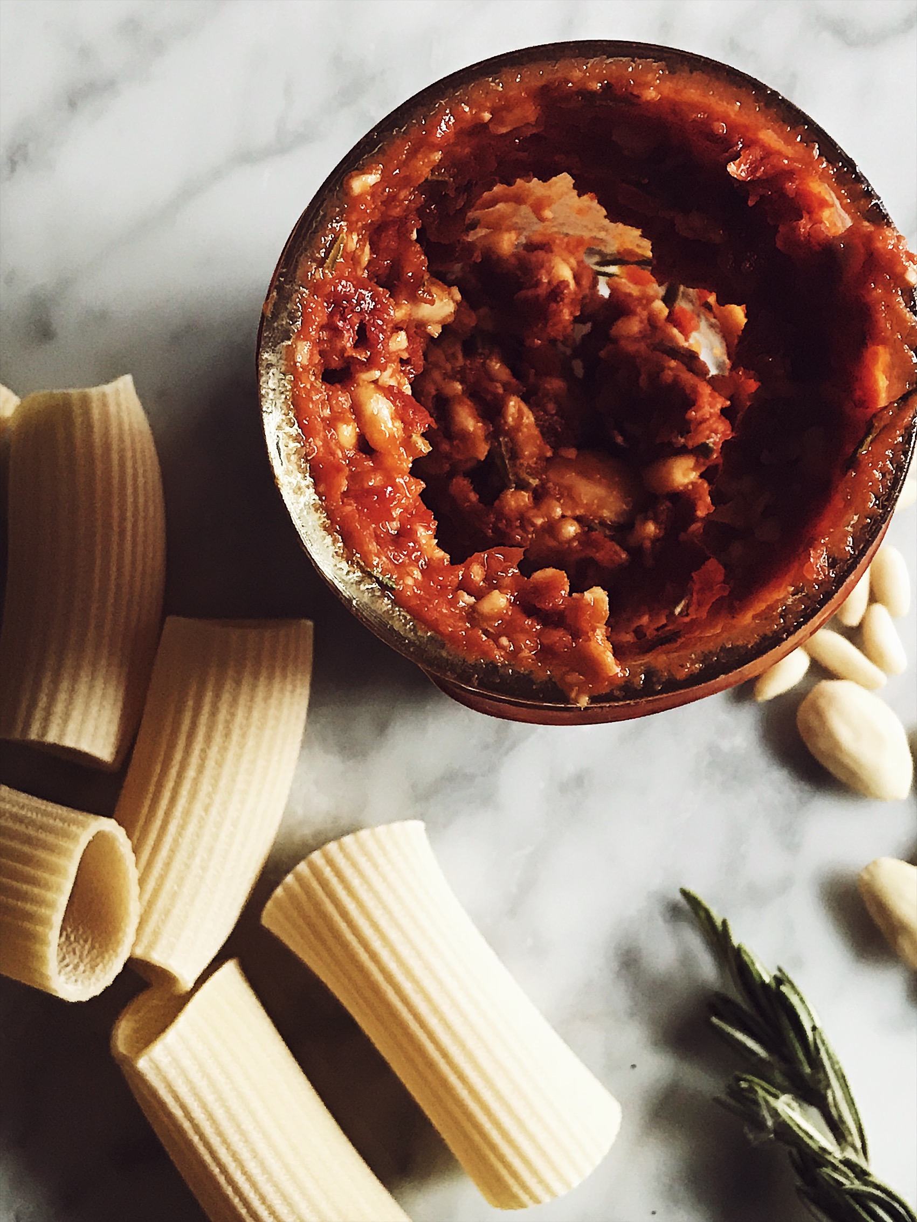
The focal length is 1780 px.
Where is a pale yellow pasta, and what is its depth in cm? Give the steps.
Position in the image: (445, 1012)
Edges: (321, 851), (577, 1181)
Size in the image = sqrt((577 - 321)^2 + (1181 - 851)^2) = 418 px
Real size: about 4.5 cm
Depth = focal length * real size / size in the image = 1780 * 4.5 / 418 = 19.2 cm
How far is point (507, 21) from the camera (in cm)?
20.4
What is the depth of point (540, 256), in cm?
18.6
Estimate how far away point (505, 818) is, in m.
0.203
